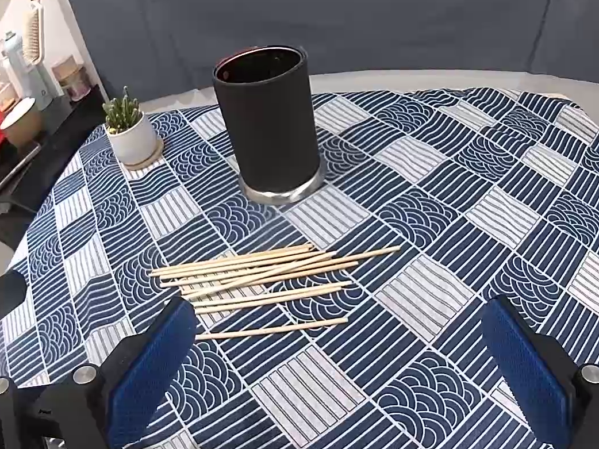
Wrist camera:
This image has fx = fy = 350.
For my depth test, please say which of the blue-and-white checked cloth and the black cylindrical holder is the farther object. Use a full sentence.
In this photo, of the blue-and-white checked cloth and the black cylindrical holder, the more distant one is the black cylindrical holder.
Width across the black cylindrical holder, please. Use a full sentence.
Measured across, the black cylindrical holder comes to 3.8 in.
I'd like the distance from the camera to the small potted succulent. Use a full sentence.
The depth of the small potted succulent is 18.7 in.
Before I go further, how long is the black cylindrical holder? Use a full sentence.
The estimate for the length of the black cylindrical holder is 7.7 in.
